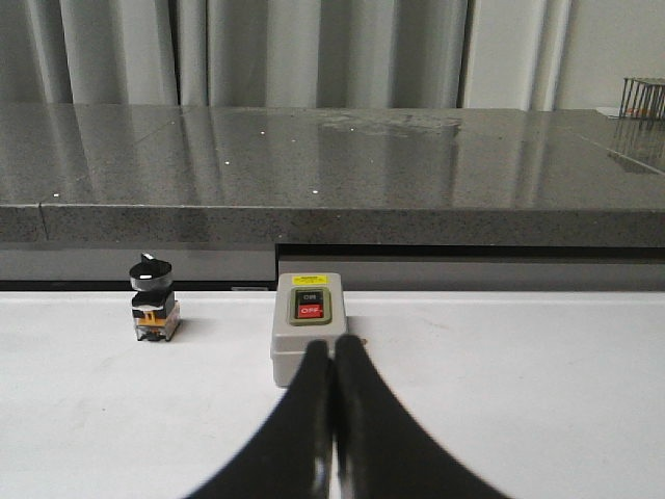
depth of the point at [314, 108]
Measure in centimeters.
104.1 cm.
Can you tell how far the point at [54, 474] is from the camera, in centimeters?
32.2 cm.
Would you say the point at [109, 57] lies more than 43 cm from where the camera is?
Yes.
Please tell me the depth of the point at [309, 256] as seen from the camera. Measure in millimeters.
537 mm.
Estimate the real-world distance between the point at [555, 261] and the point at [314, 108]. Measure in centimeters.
63.7 cm.
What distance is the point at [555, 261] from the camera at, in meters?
0.538 m.
